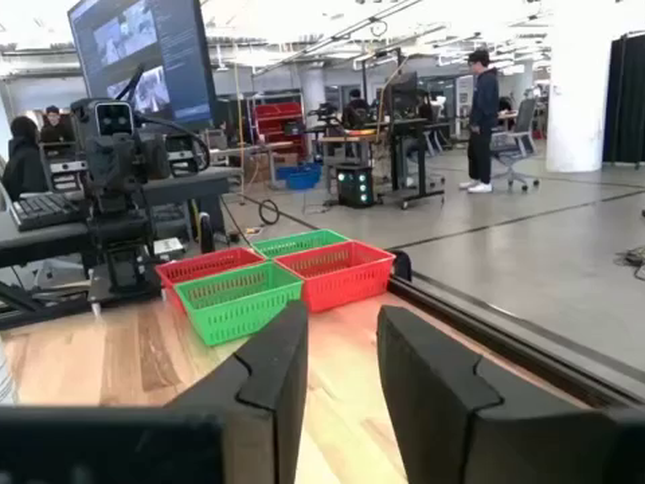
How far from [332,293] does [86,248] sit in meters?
0.744

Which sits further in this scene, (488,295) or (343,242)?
(488,295)

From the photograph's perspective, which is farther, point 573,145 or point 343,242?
point 573,145

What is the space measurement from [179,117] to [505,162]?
5850 mm

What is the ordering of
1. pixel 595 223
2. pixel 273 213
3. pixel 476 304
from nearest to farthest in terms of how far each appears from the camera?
1. pixel 476 304
2. pixel 595 223
3. pixel 273 213

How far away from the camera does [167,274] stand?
2.285 feet

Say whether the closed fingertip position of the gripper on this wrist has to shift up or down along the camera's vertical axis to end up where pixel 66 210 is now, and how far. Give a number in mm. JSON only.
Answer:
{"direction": "up", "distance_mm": 99}

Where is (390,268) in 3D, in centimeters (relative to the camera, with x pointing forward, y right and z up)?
(64.1, 9.8, -3.8)

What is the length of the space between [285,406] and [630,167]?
24.847ft

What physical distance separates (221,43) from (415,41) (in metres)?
2.511

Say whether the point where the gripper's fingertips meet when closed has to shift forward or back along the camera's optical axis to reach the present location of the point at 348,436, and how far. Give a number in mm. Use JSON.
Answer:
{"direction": "forward", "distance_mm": 258}

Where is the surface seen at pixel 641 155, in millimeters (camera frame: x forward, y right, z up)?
(6049, 4289, 1167)

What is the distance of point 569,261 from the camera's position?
3173mm

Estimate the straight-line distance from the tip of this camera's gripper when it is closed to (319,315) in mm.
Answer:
500

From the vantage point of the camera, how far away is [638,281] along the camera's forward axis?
108.25 inches

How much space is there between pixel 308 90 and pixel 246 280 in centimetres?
559.3

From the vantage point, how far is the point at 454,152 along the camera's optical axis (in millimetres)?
6628

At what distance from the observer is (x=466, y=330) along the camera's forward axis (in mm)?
519

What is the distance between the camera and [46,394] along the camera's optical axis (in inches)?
17.99

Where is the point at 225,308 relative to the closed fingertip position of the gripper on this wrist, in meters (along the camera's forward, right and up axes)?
(0.418, -0.125, -0.062)

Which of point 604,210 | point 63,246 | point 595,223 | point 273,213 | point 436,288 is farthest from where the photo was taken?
point 273,213

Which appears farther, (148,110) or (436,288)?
(436,288)

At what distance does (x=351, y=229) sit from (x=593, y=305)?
2.413 m

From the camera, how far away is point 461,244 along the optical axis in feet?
12.413

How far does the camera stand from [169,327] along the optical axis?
600mm

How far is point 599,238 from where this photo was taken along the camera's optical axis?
3593 millimetres

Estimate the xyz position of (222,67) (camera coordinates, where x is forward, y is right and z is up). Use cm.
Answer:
(549.6, -128.2, 221.7)
